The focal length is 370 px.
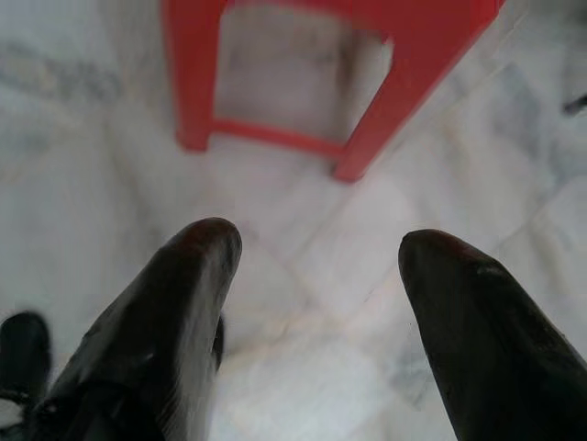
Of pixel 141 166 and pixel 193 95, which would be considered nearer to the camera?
pixel 193 95

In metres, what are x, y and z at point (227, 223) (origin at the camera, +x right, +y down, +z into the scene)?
(-0.018, 0.002, 0.100)

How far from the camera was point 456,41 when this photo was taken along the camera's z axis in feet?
0.902

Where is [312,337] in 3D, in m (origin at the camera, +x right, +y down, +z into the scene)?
(0.035, 0.212, 0.654)

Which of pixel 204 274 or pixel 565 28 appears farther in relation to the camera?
pixel 565 28

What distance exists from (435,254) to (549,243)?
2.816ft

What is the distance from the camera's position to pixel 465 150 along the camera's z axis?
75.0 cm

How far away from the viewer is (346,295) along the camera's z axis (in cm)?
66.8

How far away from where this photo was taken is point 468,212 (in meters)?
0.733

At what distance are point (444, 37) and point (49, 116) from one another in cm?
63.2

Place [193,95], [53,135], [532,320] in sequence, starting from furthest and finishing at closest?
[53,135], [193,95], [532,320]

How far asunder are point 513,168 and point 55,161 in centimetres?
88.3

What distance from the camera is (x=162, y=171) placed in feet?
2.100

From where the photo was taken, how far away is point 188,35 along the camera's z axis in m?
0.333

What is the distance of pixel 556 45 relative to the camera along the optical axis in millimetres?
836

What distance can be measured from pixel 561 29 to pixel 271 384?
0.989 m

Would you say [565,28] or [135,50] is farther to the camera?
[565,28]

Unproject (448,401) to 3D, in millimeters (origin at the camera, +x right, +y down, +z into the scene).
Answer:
(33, 39, 77)

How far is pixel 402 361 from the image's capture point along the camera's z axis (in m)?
0.675

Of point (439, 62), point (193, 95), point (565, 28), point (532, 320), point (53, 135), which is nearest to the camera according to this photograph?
point (532, 320)

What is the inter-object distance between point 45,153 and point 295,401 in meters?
0.600

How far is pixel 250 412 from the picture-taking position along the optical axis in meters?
0.629

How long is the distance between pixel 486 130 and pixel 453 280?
81.8 cm
